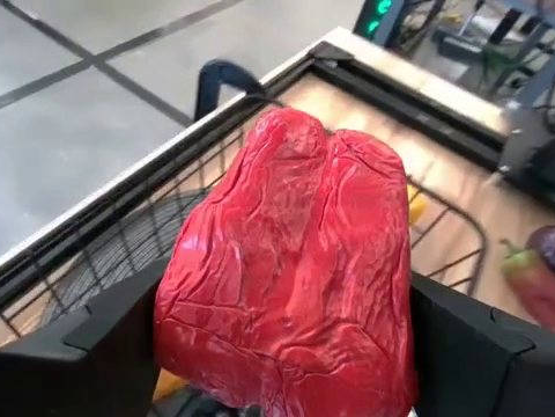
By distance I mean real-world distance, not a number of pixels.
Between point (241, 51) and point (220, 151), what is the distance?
1.963 metres

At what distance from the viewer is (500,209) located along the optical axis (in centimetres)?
49.8

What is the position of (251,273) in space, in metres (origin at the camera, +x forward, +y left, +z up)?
(0.083, 0.006, -0.014)

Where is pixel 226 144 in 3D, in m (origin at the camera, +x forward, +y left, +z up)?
(0.453, 0.063, 0.078)

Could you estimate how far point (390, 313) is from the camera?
81mm

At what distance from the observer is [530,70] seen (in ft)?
7.833

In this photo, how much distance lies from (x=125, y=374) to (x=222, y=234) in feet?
0.115

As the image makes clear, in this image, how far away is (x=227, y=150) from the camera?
448mm

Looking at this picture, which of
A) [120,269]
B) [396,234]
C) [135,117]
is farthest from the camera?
[135,117]

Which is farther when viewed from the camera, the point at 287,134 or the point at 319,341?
the point at 287,134

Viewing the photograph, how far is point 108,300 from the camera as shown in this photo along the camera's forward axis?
0.238ft

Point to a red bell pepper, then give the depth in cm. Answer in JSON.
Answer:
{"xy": [291, 278], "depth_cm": 8.3}

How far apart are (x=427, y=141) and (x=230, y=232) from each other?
53.0cm

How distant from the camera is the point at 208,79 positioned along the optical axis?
1.632 ft

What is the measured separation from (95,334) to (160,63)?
2.137 m

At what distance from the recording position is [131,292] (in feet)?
0.255

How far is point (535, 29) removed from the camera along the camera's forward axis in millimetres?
2388
